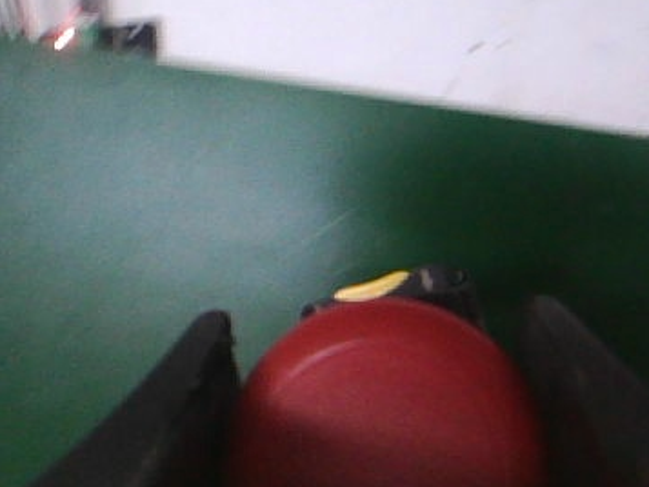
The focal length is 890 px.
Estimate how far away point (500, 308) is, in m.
0.202
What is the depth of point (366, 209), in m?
0.205
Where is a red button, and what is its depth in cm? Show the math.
Location: (388, 462)
Edge pixels: (235, 427), (539, 427)
Size in pixels = 539 - 235 = 304 px
Actual size ≈ 3.2 cm
Distance = focal length * actual size / size in pixels = 890 * 3.2 / 304 = 9.4 cm
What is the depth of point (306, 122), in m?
0.207
